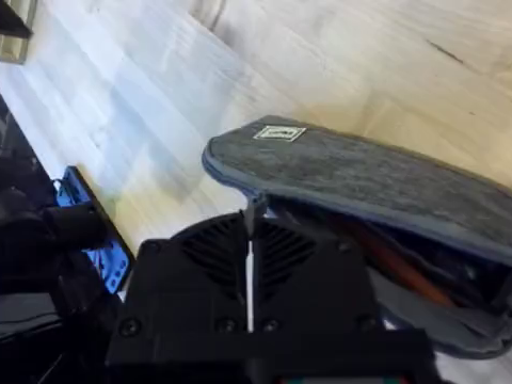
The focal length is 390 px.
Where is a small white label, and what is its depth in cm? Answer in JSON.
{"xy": [275, 132], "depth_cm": 29.6}
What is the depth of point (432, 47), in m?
0.266
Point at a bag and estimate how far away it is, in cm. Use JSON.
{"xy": [462, 235], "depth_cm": 20.2}
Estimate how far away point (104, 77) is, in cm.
53.0
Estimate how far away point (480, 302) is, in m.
0.230
